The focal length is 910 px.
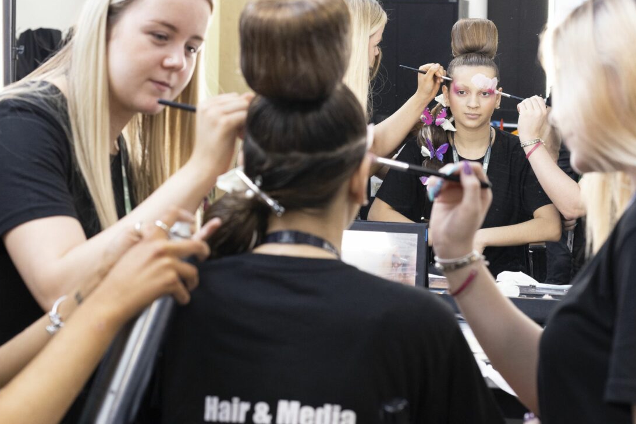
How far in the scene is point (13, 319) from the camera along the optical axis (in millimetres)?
1223

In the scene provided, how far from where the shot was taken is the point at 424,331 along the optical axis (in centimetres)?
92

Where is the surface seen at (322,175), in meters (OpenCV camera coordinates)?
(0.00, -0.04, 0.96)

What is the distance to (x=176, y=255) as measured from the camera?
91 cm

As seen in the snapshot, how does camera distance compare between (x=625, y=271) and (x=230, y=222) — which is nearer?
(x=625, y=271)

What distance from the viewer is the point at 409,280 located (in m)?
2.03

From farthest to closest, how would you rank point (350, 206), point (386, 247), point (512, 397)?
point (386, 247)
point (512, 397)
point (350, 206)

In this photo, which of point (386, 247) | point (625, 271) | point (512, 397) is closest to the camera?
point (625, 271)

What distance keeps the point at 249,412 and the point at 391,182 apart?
1.46 m

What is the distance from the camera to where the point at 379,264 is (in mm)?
2024

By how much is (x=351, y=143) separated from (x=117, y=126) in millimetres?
536

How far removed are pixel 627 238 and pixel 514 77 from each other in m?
1.65

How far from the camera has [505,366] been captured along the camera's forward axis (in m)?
1.15

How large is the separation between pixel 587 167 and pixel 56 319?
0.63 m

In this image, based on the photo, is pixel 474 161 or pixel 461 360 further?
pixel 474 161

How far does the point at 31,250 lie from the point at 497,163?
149 centimetres

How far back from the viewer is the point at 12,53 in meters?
2.81

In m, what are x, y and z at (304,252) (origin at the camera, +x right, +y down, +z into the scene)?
(-0.01, 0.04, 0.96)

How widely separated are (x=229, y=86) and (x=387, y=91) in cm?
49

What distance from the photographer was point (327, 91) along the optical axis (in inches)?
38.1

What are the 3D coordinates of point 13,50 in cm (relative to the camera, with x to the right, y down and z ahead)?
(-95, -50, 281)

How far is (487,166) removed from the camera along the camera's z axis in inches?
91.6

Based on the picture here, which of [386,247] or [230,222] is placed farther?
[386,247]
